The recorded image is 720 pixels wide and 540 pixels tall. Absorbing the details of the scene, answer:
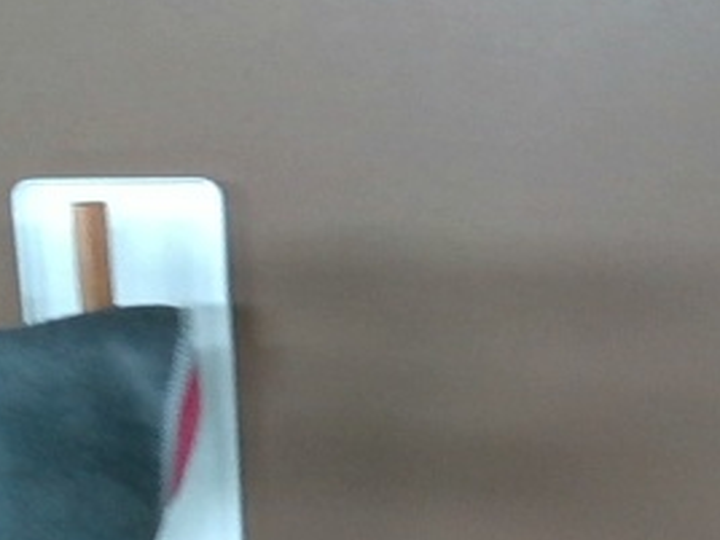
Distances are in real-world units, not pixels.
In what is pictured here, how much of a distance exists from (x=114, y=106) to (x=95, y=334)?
0.147m

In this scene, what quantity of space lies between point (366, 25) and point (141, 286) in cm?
17.0

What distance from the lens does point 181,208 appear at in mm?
517

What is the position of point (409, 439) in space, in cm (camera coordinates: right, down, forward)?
(2.6, 8.7, 52.8)

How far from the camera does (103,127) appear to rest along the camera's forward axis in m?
0.519

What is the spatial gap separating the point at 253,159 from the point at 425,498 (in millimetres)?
193

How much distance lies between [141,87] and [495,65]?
0.561 feet

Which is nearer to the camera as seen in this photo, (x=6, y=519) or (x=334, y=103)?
(x=6, y=519)

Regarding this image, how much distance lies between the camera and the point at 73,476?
41.8 cm

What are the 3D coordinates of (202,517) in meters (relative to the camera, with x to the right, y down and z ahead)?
(-0.082, 0.130, 0.545)

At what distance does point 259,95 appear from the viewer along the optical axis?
506 mm

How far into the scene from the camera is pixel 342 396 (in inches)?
20.81

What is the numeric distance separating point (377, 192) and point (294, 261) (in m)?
0.054

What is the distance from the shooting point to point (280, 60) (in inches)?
19.75

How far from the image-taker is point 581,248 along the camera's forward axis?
49.9cm

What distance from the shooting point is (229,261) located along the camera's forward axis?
1.716ft

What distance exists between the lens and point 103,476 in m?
0.425

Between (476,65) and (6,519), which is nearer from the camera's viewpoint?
(6,519)

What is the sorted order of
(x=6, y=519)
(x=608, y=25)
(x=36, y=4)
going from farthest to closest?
1. (x=36, y=4)
2. (x=608, y=25)
3. (x=6, y=519)

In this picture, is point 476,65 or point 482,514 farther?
point 482,514

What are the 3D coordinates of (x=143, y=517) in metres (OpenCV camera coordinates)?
(-0.091, 0.105, 0.438)

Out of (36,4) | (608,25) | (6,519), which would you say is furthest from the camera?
(36,4)

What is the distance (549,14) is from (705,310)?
15.9 cm
